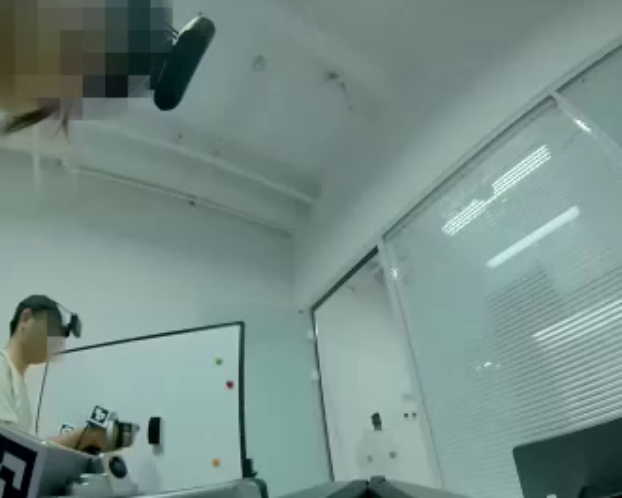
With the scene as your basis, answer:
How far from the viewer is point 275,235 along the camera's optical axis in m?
2.931

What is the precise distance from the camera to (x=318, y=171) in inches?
113.73

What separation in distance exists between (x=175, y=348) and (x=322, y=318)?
4.243 ft

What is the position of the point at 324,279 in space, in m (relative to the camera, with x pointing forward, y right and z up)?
(2.220, 0.098, -0.228)

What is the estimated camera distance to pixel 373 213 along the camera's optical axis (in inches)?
77.19

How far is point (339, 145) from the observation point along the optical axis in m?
2.707

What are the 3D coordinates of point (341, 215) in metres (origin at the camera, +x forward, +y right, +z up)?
(2.349, 0.236, 0.276)

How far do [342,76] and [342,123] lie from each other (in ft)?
1.333

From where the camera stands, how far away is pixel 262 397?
1.736 meters

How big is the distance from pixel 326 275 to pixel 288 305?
421 mm

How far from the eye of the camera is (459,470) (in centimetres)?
78.5

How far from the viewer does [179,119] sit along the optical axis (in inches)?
98.13

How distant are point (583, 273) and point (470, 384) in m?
0.617

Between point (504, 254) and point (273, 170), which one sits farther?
point (273, 170)

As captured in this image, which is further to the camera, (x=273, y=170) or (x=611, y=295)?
(x=273, y=170)

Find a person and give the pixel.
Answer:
(8, 393)

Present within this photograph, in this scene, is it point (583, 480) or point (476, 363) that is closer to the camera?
point (583, 480)

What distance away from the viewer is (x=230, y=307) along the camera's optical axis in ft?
7.115
